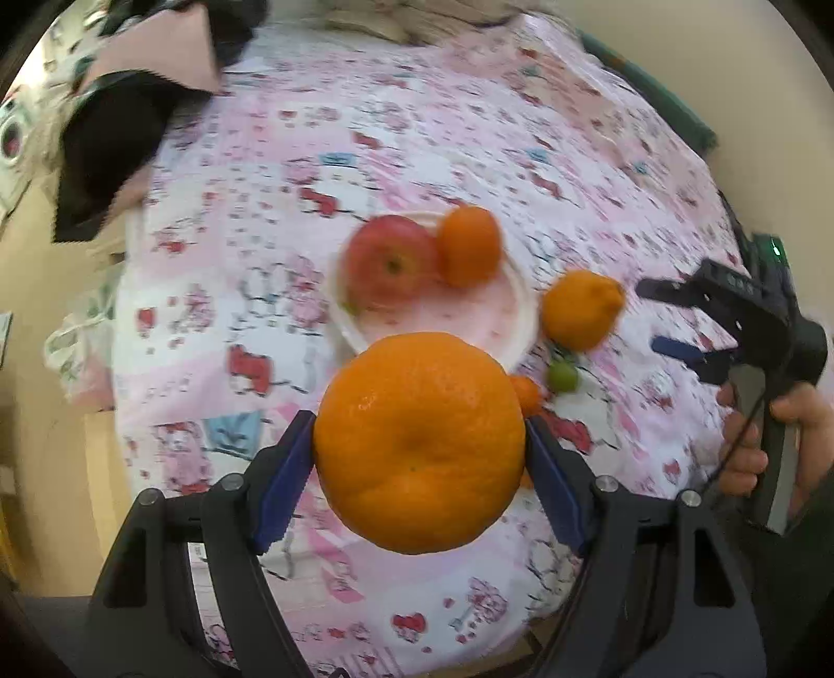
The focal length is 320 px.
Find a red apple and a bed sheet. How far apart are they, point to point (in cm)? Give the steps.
Red apple: pixel (389, 262), depth ≈ 24.4 cm
Bed sheet: pixel (331, 133), depth ≈ 39.4 cm
Offset in the image plane ≈ 26.3 cm
Depth offset = 39.4 - 24.4 = 15.0 cm
Straight-line distance = √(offset in the image plane² + depth offset²) = √(26.3² + 15.0²) = 30.3 cm
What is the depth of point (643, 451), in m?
0.286
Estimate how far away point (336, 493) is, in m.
0.090
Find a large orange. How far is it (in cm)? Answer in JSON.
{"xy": [418, 434], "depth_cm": 8.8}
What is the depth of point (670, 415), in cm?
30.2
